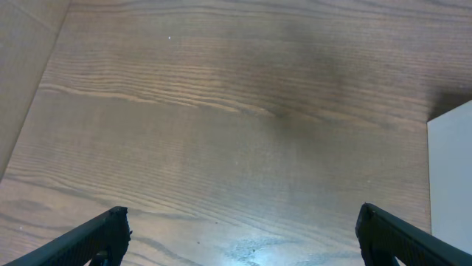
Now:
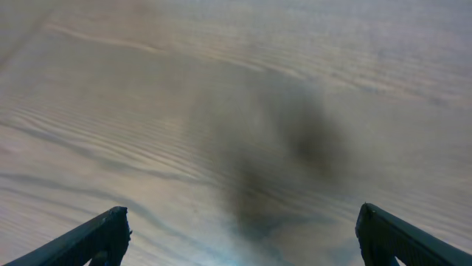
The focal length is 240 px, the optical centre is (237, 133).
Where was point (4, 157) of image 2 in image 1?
[47, 213]
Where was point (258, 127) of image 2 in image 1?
[238, 167]
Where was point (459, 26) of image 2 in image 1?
[410, 43]
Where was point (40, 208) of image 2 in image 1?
hidden
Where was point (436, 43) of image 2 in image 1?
[390, 64]
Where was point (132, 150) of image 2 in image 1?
[142, 198]
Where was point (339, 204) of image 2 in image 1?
[305, 227]
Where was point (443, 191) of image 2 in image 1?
[386, 208]
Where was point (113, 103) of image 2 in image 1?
[118, 156]
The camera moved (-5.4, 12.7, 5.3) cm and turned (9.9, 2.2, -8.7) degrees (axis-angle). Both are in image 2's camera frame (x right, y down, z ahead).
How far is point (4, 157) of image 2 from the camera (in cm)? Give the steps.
Match in image 1: (47, 213)
Lens distortion: small
With the camera's turn undone = (47, 213) rotated by (-9.9, -2.2, 8.7) degrees = (3, 231)
Disparity in y = 231 - 157 = 74 px
Pixels from centre = 231 - 133 = 98 px
Depth = (focal length * move down - pixels from centre * move ahead) / disparity = (240 * 12.7 - 98 * 5.3) / 74 = (3048 - 519.4) / 74 = 2528.6 / 74 = 34.2 cm
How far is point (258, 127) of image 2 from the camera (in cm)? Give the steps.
Match in image 1: (238, 167)
Lens distortion: small
With the camera's turn undone = (238, 167) rotated by (-9.9, -2.2, 8.7) degrees = (220, 210)
Disparity in y = 210 - 127 = 83 px
Pixels from centre = 210 - 133 = 77 px
Depth = (focal length * move down - pixels from centre * move ahead) / disparity = (240 * 12.7 - 77 * 5.3) / 83 = (3048 - 408.1) / 83 = 2639.9 / 83 = 31.8 cm
